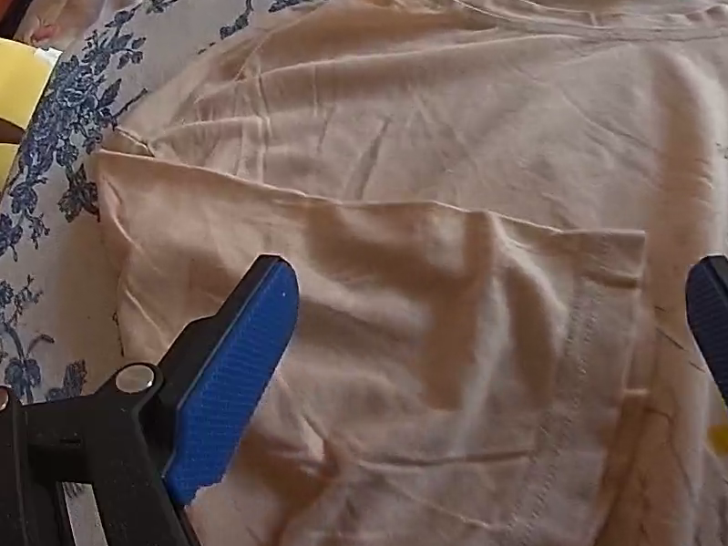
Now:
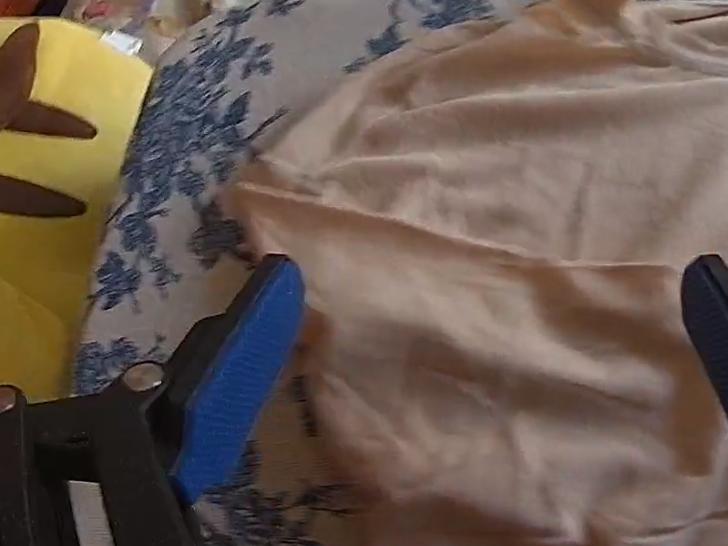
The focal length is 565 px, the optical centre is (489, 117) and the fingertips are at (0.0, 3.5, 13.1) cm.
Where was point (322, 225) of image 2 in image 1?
[152, 179]
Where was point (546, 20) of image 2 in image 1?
out of view
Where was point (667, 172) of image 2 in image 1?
[466, 122]
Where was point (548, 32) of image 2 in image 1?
[366, 4]
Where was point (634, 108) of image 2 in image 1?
[446, 67]
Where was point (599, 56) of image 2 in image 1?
[420, 23]
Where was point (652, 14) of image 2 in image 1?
out of view
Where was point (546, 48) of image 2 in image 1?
[365, 19]
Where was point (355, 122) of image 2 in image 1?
[194, 95]
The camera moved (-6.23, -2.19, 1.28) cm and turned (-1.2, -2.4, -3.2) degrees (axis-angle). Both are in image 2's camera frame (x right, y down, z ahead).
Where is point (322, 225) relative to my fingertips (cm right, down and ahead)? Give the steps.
Match in image 1: (152, 179)
Lens distortion: too large to triangulate
Estimated depth ≈ 16.4 cm
Right of the camera ≈ -5.1 cm
Down from the camera ≈ 3.3 cm
From the fingertips = (right, down, depth) − fingertips = (-5.1, 3.3, 16.4) − (0.0, 3.5, 13.1) = (-5.1, -0.2, 3.3) cm
Between the fingers? no
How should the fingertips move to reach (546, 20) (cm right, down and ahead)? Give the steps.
Match in image 1: out of view, so can't triangulate
Estimated depth ≈ 22.7 cm
Right of the camera = (x − centre x) × depth ÷ focal length = (546 − 489) × 22.7 ÷ 565 = 2.3 cm
Down from the camera = (y − centre y) × depth ÷ focal length = (20 − 117) × 22.7 ÷ 565 = -3.9 cm
From the fingertips = (right, down, depth) − fingertips = (2.3, -3.9, 22.7) − (0.0, 3.5, 13.1) = (2.3, -7.4, 9.6) cm
Between the fingers? no
